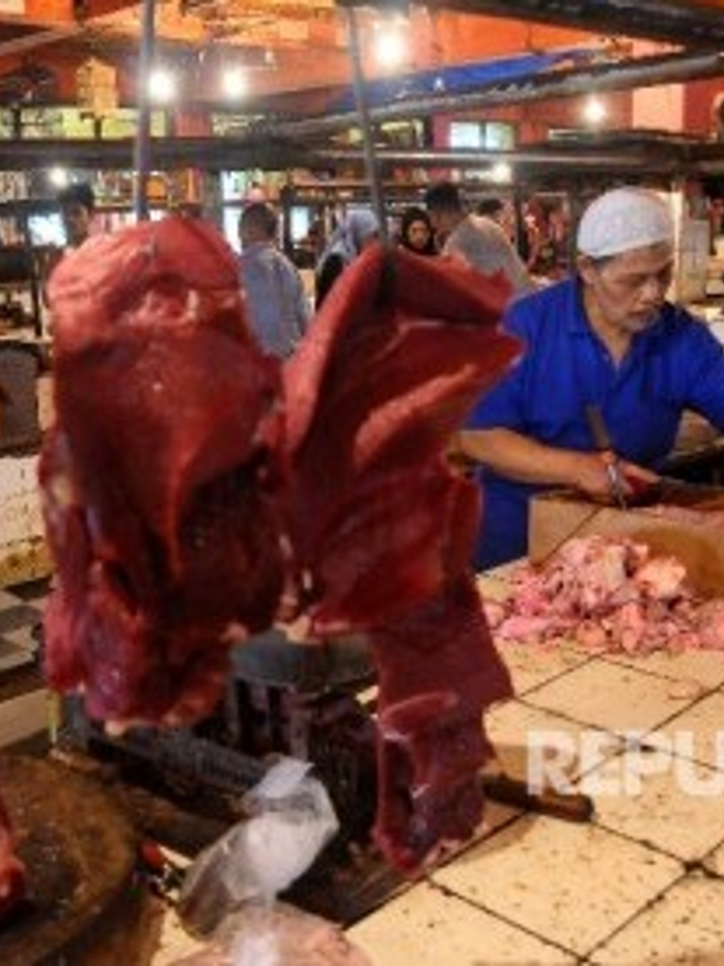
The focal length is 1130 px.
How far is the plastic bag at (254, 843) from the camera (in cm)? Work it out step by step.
Endpoints: (319, 778), (194, 935)
Actual size ≈ 35.1 cm
Size in pixels = sqrt((319 - 194)^2 + (935 - 778)^2) = 201 px
Depth = focal length * actual size / size in pixels = 1130 * 35.1 / 201 = 197.3 cm
